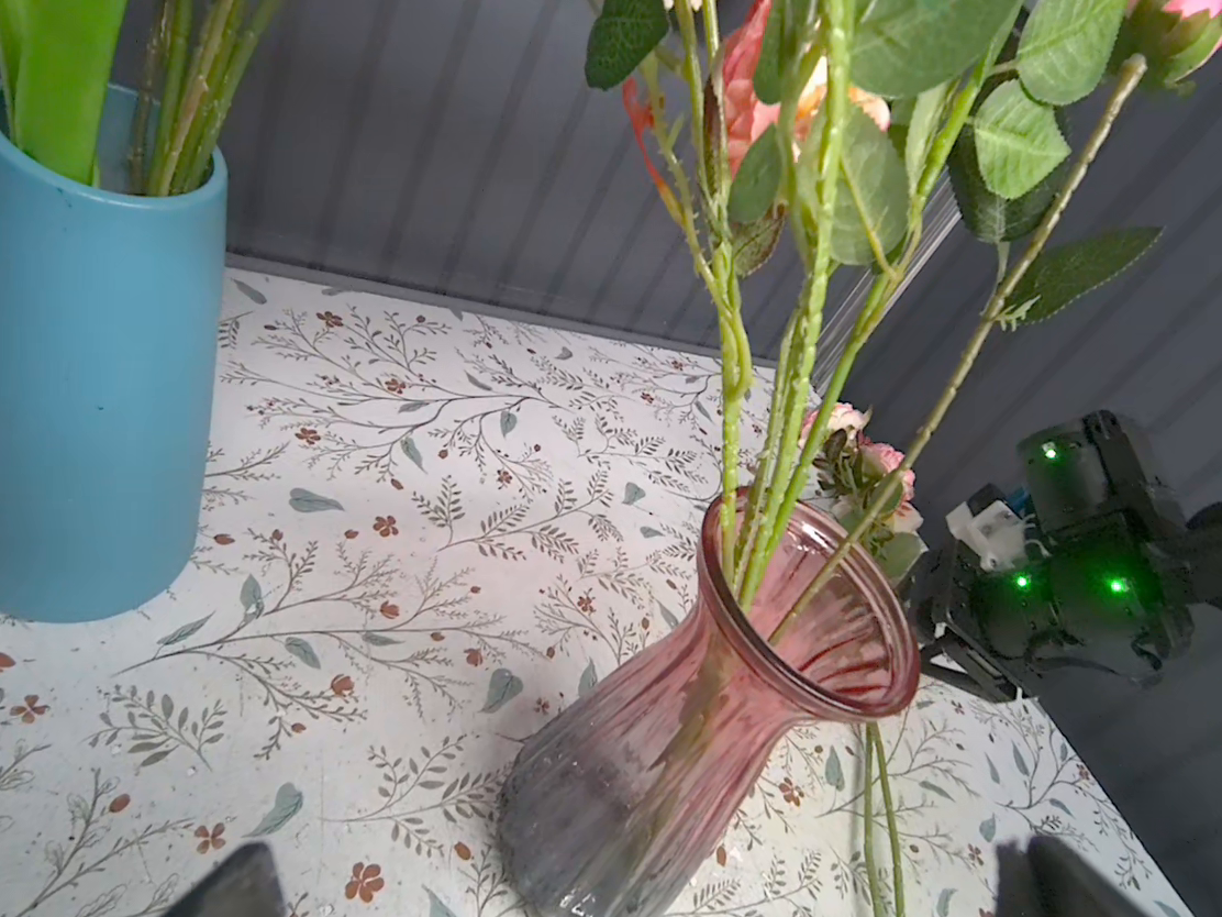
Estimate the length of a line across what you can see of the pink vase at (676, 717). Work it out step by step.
Real size ≈ 22.0 cm
Opposite edges: (506, 863), (868, 554)
Apparent size = √((868 − 506)² + (863 − 554)²) = 476 px
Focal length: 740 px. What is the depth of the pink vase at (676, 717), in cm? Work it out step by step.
Distance = focal length × real size ÷ apparent size = 740 × 22.0 ÷ 476 = 34.2 cm
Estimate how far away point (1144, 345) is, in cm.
72.5
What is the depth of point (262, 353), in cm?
52.3
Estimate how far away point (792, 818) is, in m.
0.48
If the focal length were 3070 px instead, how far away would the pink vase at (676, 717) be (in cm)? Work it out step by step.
Distance = focal length × real size ÷ apparent size = 3070 × 22.0 ÷ 476 = 141.9 cm
